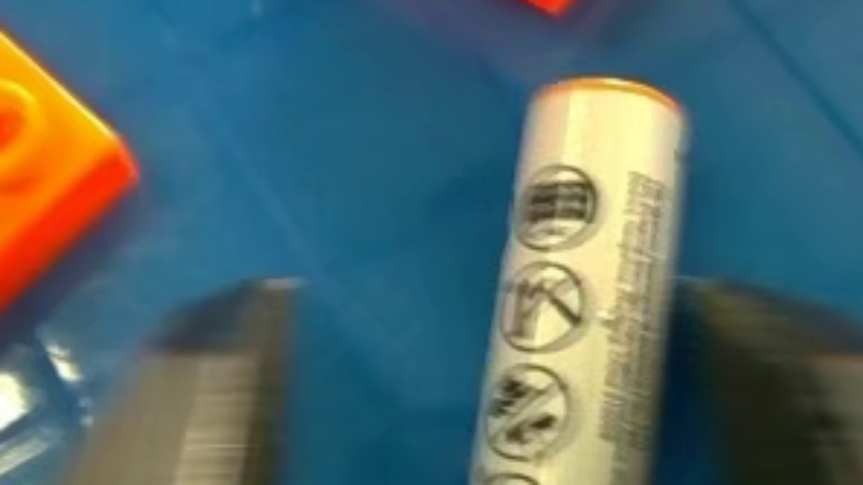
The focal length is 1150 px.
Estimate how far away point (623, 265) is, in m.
0.098
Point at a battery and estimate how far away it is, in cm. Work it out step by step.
Position in the image: (570, 370)
Opposite edges: (489, 359), (662, 378)
Span in the image = √((662 - 489)² + (378 - 359)²) = 174 px
Actual span ≈ 1.5 cm
Distance from the camera = focal length · actual span / span in the image = 1150 · 1.5 / 174 = 9.9 cm
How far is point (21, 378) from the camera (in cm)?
11.0
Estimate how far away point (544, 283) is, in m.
0.099
